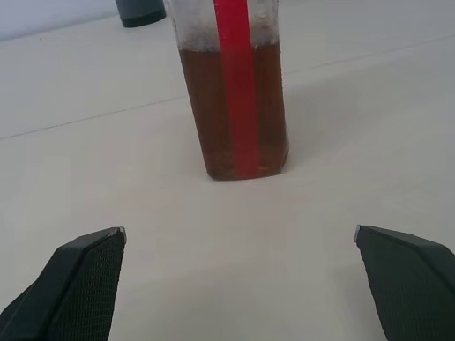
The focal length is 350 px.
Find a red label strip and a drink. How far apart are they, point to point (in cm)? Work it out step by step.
Red label strip: pixel (231, 9), depth ≈ 14.9 cm
Drink: pixel (201, 64), depth ≈ 16.4 cm
Offset in the image plane ≈ 2.2 cm
Depth offset = 16.4 - 14.9 = 1.5 cm
Total distance = √(offset in the image plane² + depth offset²) = √(2.2² + 1.5²) = 2.7 cm
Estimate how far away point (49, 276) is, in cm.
6.7
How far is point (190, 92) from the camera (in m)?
0.177
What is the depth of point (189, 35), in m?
0.158
